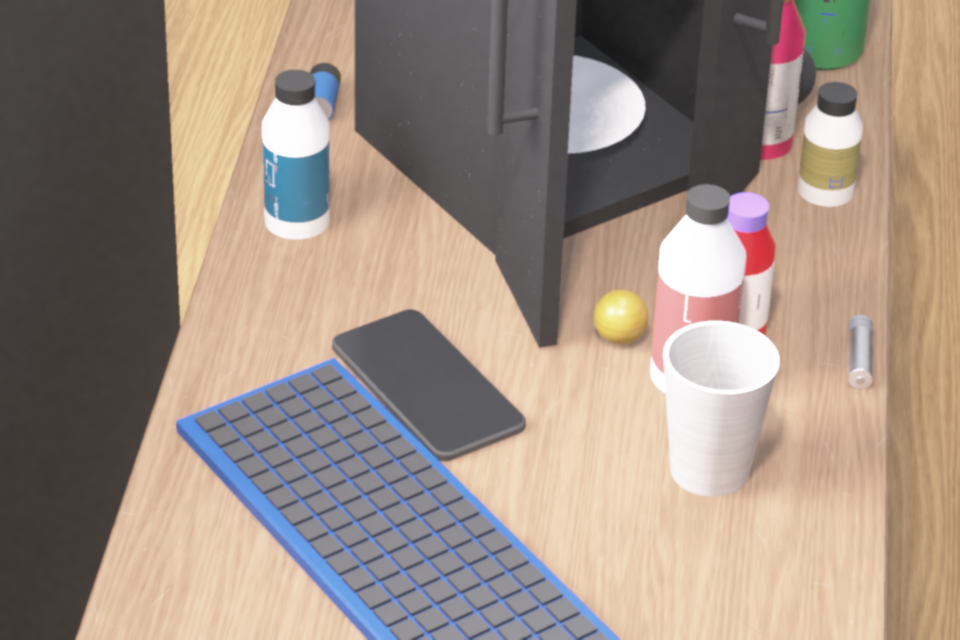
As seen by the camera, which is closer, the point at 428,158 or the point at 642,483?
the point at 642,483

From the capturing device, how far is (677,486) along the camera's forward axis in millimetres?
1923

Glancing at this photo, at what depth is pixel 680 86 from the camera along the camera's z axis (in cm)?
224.8

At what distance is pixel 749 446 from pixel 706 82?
0.307m

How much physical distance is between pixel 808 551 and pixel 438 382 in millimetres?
297

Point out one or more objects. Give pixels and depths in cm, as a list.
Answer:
- bottle [831,147]: 215.6 cm
- phone [428,384]: 199.0 cm

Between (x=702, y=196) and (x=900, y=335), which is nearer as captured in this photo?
(x=702, y=196)

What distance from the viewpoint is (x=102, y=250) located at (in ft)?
8.487

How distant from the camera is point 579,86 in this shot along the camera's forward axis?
89.51 inches

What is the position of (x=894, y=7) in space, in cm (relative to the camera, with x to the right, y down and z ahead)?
(54.1, -40.8, 365.8)

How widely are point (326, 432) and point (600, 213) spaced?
33.9cm

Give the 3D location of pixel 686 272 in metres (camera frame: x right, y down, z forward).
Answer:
(0.142, -0.033, 1.932)

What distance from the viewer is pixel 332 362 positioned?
1.997 m

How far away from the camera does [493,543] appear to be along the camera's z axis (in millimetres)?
1847

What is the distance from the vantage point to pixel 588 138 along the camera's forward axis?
2.220 metres

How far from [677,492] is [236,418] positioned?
309 mm

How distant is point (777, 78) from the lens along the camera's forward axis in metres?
2.190

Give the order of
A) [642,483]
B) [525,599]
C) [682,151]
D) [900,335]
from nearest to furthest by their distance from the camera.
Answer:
[525,599]
[642,483]
[682,151]
[900,335]
